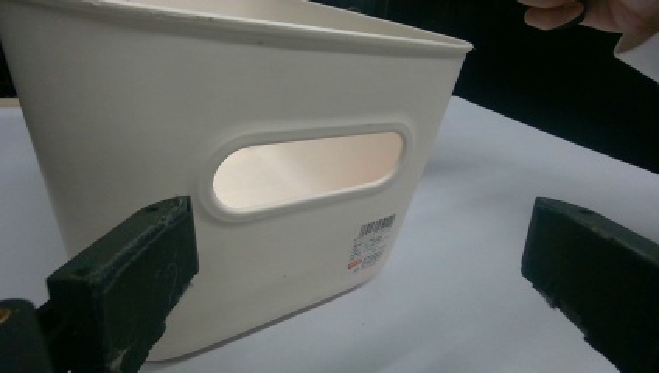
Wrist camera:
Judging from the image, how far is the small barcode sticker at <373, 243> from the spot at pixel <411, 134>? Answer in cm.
7.0
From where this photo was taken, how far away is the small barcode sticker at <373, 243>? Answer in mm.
200
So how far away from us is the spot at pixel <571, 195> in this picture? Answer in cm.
40.6
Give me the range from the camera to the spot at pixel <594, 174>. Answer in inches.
18.6
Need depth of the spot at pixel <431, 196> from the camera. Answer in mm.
347
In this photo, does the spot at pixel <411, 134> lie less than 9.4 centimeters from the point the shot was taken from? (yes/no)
No.
